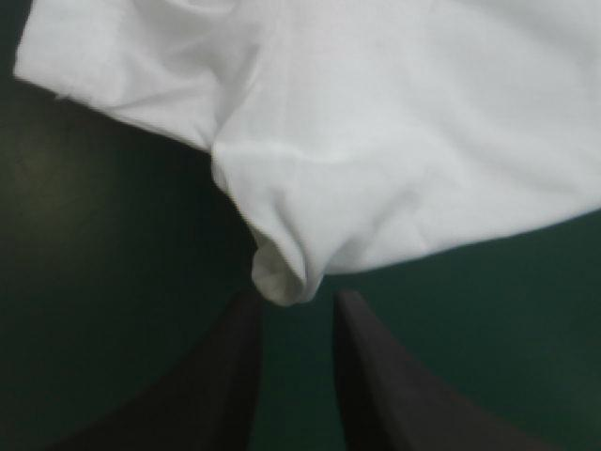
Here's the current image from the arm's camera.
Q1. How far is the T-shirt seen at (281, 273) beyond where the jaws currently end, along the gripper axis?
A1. 0.049m.

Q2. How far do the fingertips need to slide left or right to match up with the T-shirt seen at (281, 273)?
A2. Left 0.007m.

